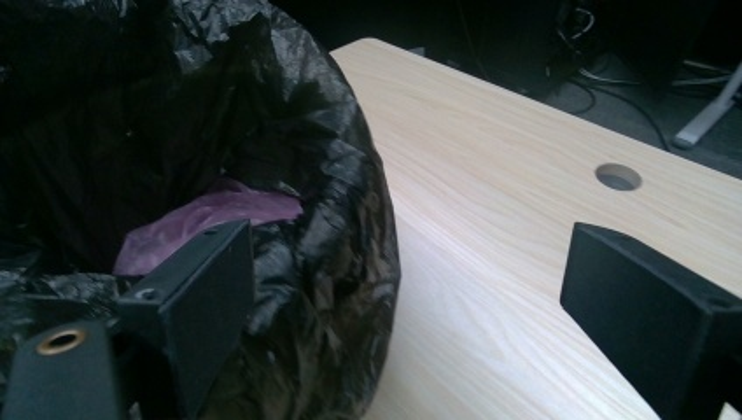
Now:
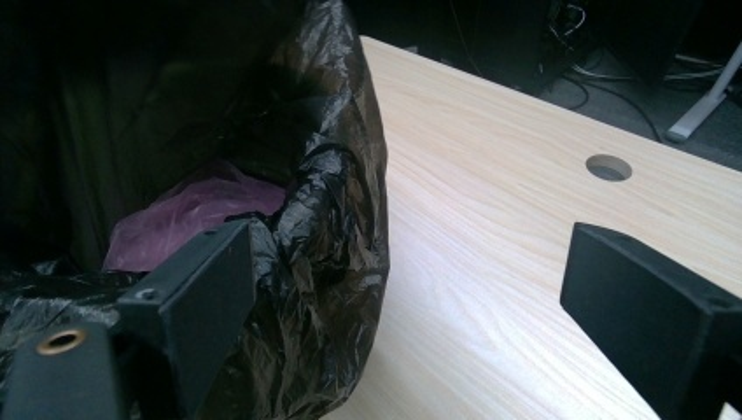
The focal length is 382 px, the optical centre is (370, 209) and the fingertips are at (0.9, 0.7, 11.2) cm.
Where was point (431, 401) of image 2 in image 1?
[440, 412]
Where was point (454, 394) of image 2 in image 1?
[463, 405]
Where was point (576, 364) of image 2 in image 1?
[585, 376]
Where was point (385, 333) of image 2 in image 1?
[396, 342]
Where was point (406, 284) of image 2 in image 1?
[415, 291]
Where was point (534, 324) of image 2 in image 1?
[543, 335]
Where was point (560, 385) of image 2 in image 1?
[568, 397]
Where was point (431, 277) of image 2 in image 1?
[439, 284]
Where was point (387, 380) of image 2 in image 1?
[398, 390]
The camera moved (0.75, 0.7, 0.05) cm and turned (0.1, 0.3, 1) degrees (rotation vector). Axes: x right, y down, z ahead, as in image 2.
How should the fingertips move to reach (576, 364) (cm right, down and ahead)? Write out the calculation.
In image 1: (585, 376)
Lens distortion: small
Corrected for the turn = (585, 376) rotated by (-0.1, -0.3, -1) degrees = (585, 373)
Disparity in x = 585 - 576 = 9 px, too small to triangulate
Estimated depth ≈ 30.0 cm
Right of the camera ≈ 16.4 cm
Down from the camera ≈ 12.3 cm
From the fingertips = (right, down, depth) - fingertips = (16.4, 12.3, 30.0) - (0.9, 0.7, 11.2) = (15.5, 11.6, 18.8) cm
Between the fingers? no
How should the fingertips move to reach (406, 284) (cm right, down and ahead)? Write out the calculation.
In image 1: (415, 291)
Lens distortion: small
Corrected for the turn = (415, 291) rotated by (-0.1, -0.3, -1) degrees = (414, 291)
Disparity in x = 414 - 406 = 8 px, too small to triangulate
Estimated depth ≈ 36.0 cm
Right of the camera = (x - centre x) · depth / focal length = (406 - 370) · 36.0 / 382 = 3.4 cm
Down from the camera = (y - centre y) · depth / focal length = (284 - 209) · 36.0 / 382 = 7.1 cm
From the fingertips = (right, down, depth) - fingertips = (3.4, 7.1, 36.0) - (0.9, 0.7, 11.2) = (2.5, 6.4, 24.8) cm
Between the fingers? no
